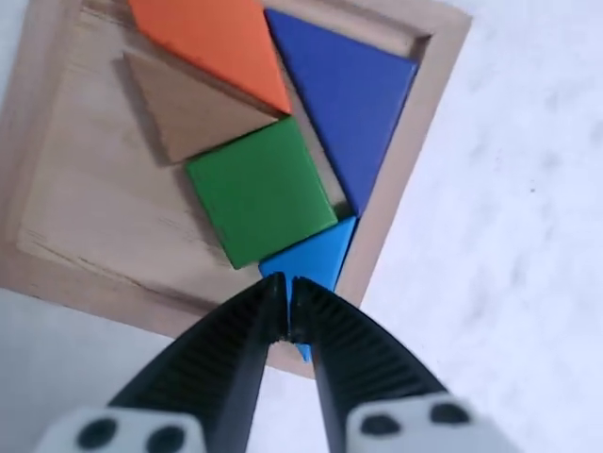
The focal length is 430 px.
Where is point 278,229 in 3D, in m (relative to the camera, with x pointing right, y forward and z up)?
(-0.006, 0.133, -0.003)

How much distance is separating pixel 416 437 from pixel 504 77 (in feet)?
0.37

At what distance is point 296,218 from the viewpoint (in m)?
0.13

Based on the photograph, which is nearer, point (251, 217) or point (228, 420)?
point (228, 420)

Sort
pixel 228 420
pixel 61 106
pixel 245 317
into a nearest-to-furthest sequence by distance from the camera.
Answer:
pixel 228 420 → pixel 245 317 → pixel 61 106

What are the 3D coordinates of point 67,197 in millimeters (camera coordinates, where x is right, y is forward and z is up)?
(-72, 136, 7)

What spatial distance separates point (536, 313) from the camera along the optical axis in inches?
5.84

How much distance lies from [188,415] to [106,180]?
85mm

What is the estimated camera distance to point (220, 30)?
0.402 feet

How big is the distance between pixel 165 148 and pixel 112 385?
3.29 inches

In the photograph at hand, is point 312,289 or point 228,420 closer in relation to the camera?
point 228,420

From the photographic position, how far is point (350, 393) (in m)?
0.08

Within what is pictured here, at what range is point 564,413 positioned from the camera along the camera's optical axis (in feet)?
0.51

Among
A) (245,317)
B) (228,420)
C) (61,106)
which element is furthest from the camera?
(61,106)

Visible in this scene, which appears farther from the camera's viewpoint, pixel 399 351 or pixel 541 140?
pixel 541 140

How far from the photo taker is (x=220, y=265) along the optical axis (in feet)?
0.46

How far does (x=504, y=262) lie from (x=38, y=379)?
6.44 inches

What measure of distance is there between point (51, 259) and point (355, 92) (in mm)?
109

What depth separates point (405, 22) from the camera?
0.12 metres

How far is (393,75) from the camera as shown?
0.411 feet

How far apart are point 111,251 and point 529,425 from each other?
0.16 meters

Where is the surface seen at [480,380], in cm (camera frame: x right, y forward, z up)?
(6.5, 15.2, -5.6)

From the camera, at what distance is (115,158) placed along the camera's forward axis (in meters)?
0.14
